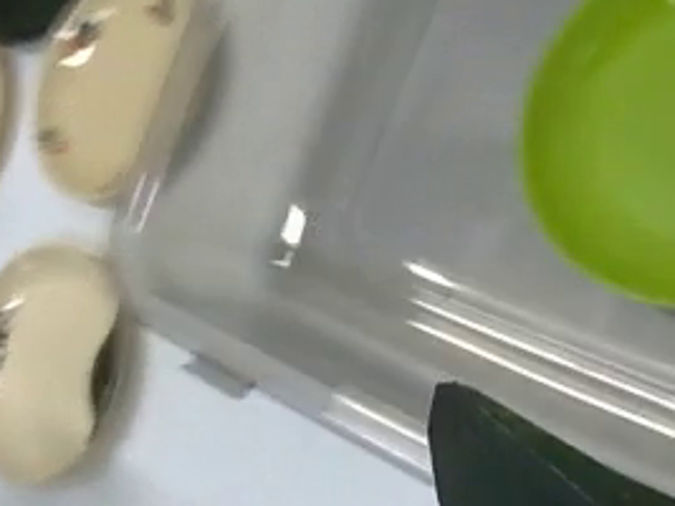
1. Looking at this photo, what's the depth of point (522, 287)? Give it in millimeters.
455 mm
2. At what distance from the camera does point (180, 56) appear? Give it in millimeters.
480 mm
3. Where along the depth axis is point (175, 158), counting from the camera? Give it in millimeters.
488 mm
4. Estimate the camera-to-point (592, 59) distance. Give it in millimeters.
433 mm
